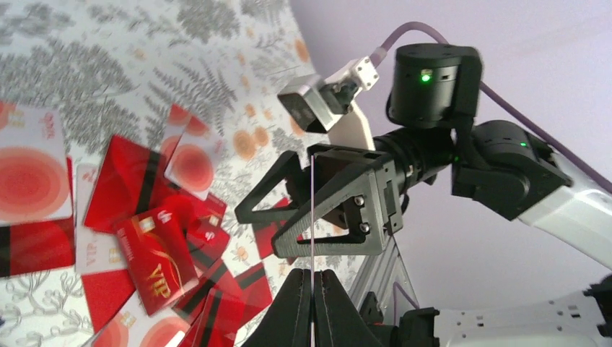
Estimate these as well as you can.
The true width of the red vip card near (149, 234) is 5.5 cm.
The object referred to as the red vip card near (149, 234) is roughly 8.4 cm long.
Of the red credit card near (133, 189) and the white card near (35, 181), the one sitting further away is the red credit card.
From where the picture was taken, the red vip card near (149, 234) is about 28.0 cm away.
